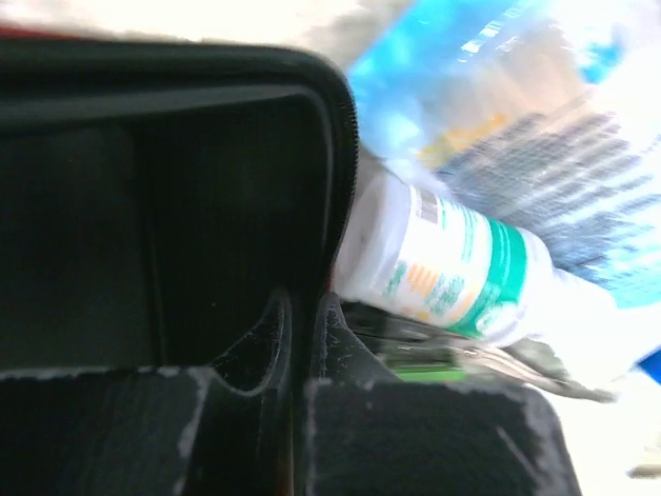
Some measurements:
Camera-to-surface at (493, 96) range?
Approximately 13.8 cm.
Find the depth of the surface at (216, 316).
The camera is 17.4 cm from the surface at (216, 316).
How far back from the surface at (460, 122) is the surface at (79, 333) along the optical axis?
The surface at (79, 333) sits 2.9 cm further back.
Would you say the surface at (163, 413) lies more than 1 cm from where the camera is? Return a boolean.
True
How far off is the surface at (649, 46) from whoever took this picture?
Somewhere near 12.6 cm.
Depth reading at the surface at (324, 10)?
Estimated at 13.4 cm.
